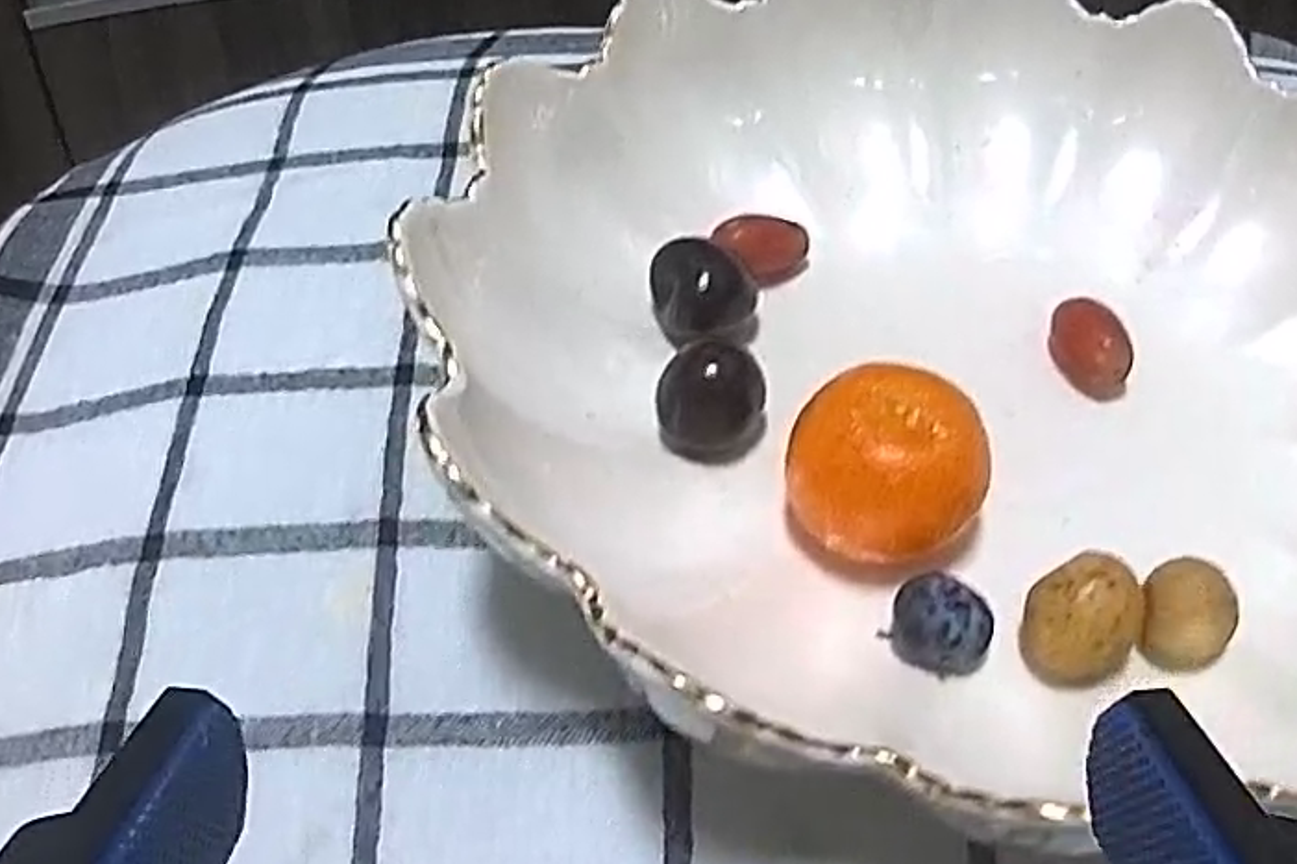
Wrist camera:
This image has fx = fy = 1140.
(1) How far away from the viewer does the blueberry located at (940, 629) sit? (in cm)
Solution: About 22.3 centimetres.
(2) The mandarin located at (889, 444) is how far from the camera? (in cm)
Solution: About 23.1 centimetres.
(3) How wide should I open the fingers to get around the mandarin located at (889, 444)? (in cm)
Solution: About 4.4 centimetres.
